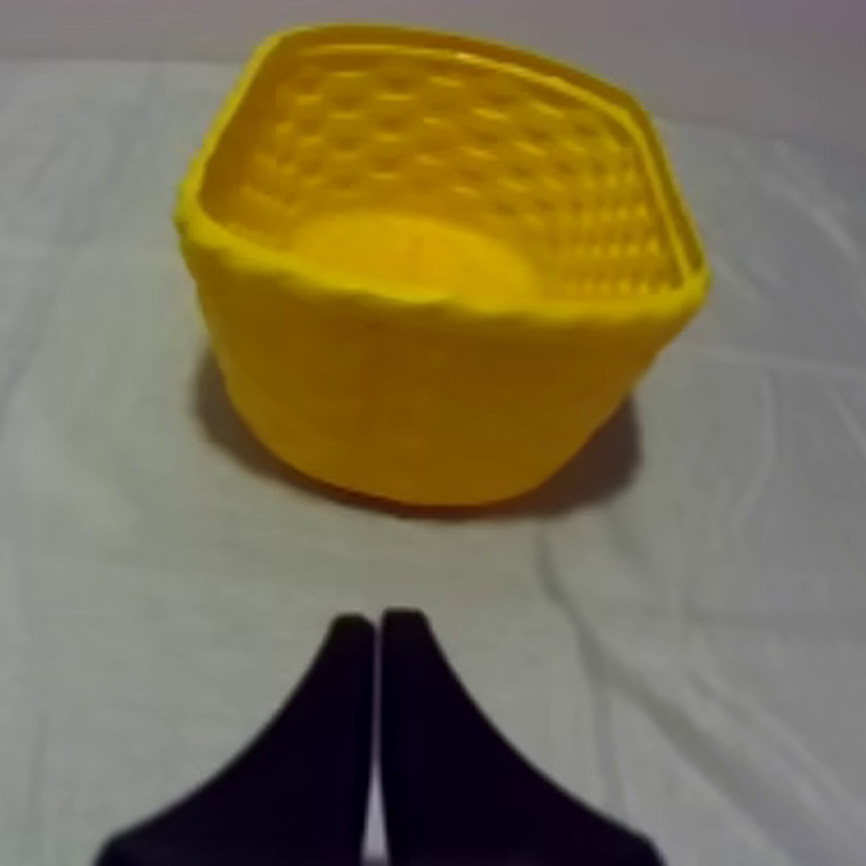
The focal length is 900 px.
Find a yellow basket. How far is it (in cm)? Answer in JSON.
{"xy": [443, 254], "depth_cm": 45.7}
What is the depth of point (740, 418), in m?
0.410
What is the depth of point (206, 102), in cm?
54.6
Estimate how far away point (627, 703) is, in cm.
29.6
